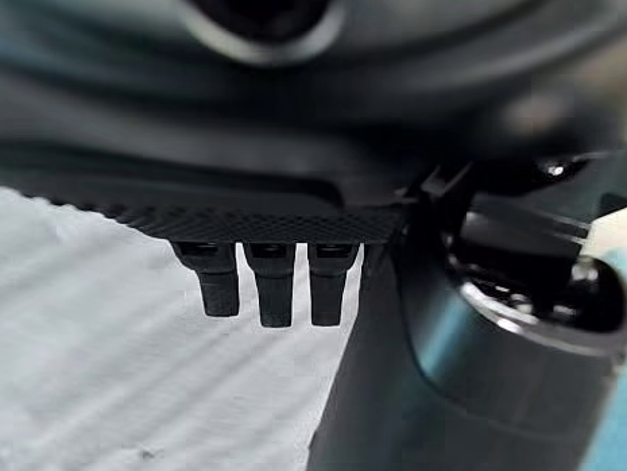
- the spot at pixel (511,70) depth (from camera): 4.7 cm
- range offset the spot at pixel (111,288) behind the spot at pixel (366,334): 64.4 cm
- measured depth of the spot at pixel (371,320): 6.9 cm
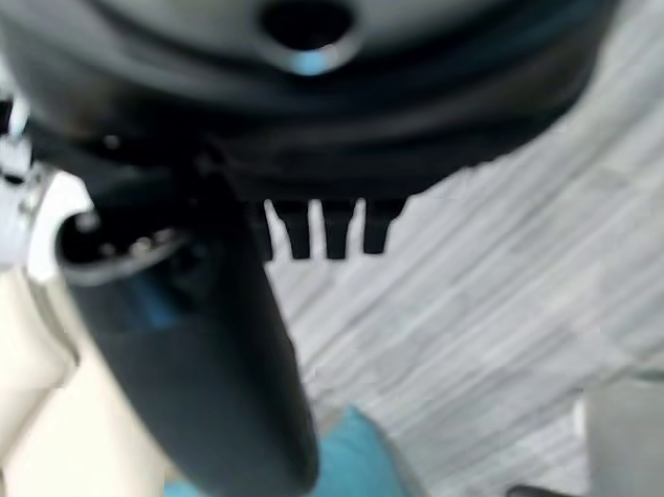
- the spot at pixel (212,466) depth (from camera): 7.1 cm
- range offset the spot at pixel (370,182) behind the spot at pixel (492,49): 2.4 cm
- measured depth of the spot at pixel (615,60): 56.3 cm
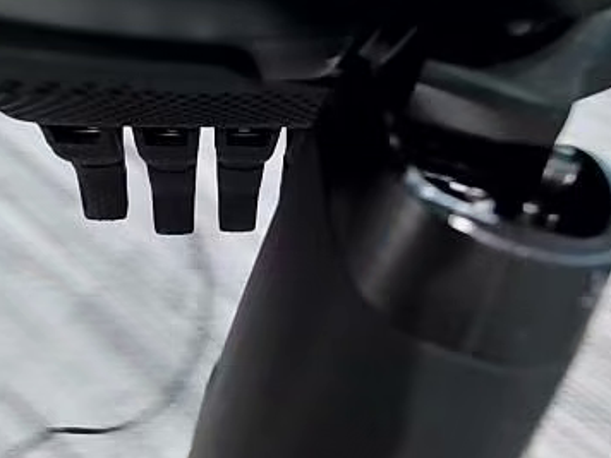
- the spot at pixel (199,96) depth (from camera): 5.9 cm
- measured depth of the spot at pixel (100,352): 66.5 cm
